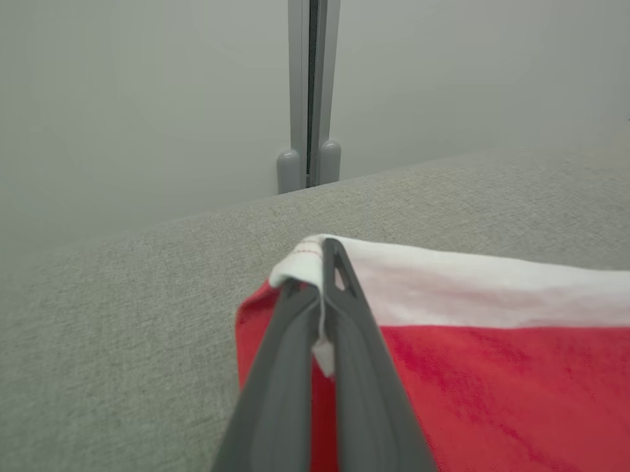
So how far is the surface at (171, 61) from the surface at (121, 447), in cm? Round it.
39 cm
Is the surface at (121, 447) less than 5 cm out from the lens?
no
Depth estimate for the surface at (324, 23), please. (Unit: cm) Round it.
42 cm
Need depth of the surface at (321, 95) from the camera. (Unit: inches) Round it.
19 in
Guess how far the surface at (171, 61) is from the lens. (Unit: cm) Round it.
37 cm
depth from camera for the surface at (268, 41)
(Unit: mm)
395 mm
